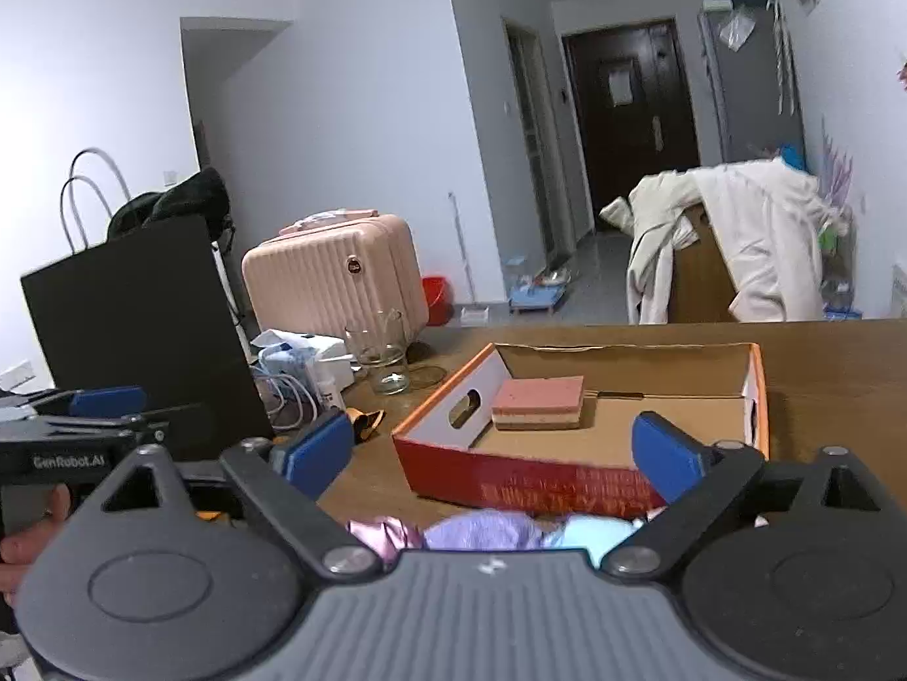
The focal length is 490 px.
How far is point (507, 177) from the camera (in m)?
3.272
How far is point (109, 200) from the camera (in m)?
1.992
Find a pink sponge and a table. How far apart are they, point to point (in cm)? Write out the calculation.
Pink sponge: pixel (539, 403), depth ≈ 53.9 cm
Table: pixel (886, 420), depth ≈ 38.7 cm
Gap across the image ≈ 37.1 cm
Depth gap = 53.9 - 38.7 = 15.2 cm
Total distance = √(gap across the image² + depth gap²) = √(37.1² + 15.2²) = 40.1 cm
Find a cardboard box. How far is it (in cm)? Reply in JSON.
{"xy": [526, 475], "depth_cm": 38.4}
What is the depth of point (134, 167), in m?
2.113
